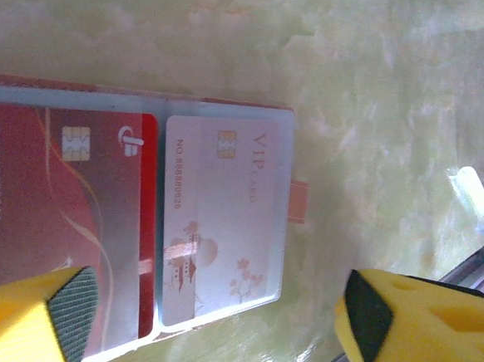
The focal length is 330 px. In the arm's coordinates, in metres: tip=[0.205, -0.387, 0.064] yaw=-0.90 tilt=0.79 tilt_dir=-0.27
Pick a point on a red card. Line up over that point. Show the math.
Red card: at (52, 204)
Going straight down, the gripper lands at: (160, 233)
Offset right in the picture ≈ -0.037 m
Offset up in the picture ≈ 0.015 m
Picture right, in the arm's axes = (cos(yaw), sin(yaw)) = (cos(-0.90), sin(-0.90)) = (0.622, -0.783)
Picture up, in the arm's axes = (-sin(yaw), cos(yaw)) = (0.783, 0.622)
Move = offset right × picture right + offset up × picture up = -0.037 × (0.622, -0.783) + 0.015 × (0.783, 0.622) = (-0.011, 0.038) m
Target = tip + move = (0.205, -0.387) + (-0.011, 0.038) = (0.194, -0.349) m
Distance to move = √((-0.011)² + 0.038²) = 0.040 m
Lined up to begin with (within 0.02 m)? 0.040 ≥ 0.02, so no
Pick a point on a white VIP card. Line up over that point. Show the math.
White VIP card: at (218, 222)
Going straight down, the gripper lands at: (160, 233)
Offset right in the picture ≈ 0.026 m
Offset up in the picture ≈ 0.000 m
Picture right, in the arm's axes = (cos(yaw), sin(yaw)) = (cos(-0.90), sin(-0.90)) = (0.622, -0.783)
Picture up, in the arm's axes = (-sin(yaw), cos(yaw)) = (0.783, 0.622)
Move = offset right × picture right + offset up × picture up = 0.026 × (0.622, -0.783) + 0.000 × (0.783, 0.622) = (0.016, -0.020) m
Target = tip + move = (0.205, -0.387) + (0.016, -0.020) = (0.221, -0.407) m
Distance to move = √(0.016² + (-0.020)²) = 0.026 m
Lined up to begin with (within 0.02 m)? 0.026 ≥ 0.02, so no
